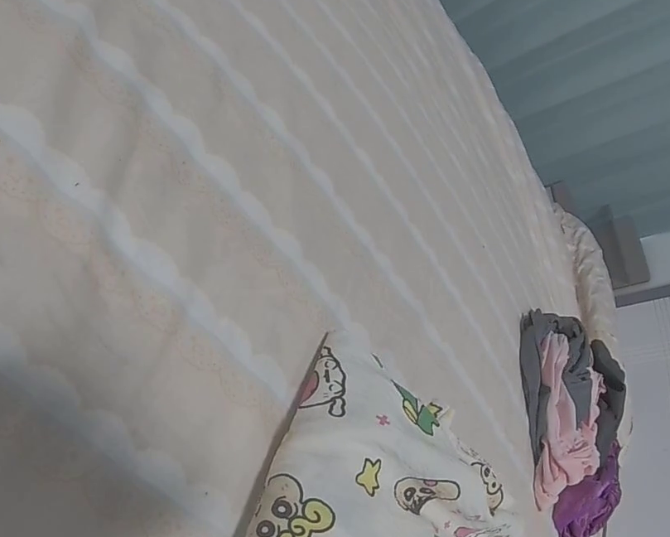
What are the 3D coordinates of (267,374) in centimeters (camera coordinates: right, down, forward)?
(-3.4, 5.5, 21.7)

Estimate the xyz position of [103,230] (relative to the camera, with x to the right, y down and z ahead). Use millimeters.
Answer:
(-97, -19, 167)

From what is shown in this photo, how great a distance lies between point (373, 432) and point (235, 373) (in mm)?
81

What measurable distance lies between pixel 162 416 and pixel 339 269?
0.167 metres

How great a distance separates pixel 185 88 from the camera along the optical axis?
9.34 inches

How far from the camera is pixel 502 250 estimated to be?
0.676m

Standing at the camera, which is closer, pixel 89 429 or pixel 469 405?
pixel 89 429

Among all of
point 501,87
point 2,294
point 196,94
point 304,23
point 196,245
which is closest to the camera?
point 2,294

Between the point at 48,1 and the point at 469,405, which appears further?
the point at 469,405

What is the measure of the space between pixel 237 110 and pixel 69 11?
0.377 ft

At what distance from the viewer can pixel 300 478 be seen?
0.606ft

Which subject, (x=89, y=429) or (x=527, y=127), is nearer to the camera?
(x=89, y=429)

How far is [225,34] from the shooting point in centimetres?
28.8

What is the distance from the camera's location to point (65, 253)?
14.9cm

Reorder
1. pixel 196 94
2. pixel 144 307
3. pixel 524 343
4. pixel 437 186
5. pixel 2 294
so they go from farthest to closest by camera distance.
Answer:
pixel 524 343, pixel 437 186, pixel 196 94, pixel 144 307, pixel 2 294

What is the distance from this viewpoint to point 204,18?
27.7 cm

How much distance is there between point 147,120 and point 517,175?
0.933 metres

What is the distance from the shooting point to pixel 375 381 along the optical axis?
0.809 ft

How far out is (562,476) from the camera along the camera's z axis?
1.831 ft

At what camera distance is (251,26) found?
1.045 feet

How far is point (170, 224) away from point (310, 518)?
0.502ft

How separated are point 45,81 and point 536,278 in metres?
0.854

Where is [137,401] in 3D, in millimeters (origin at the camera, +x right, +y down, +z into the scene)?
(-78, 52, 154)
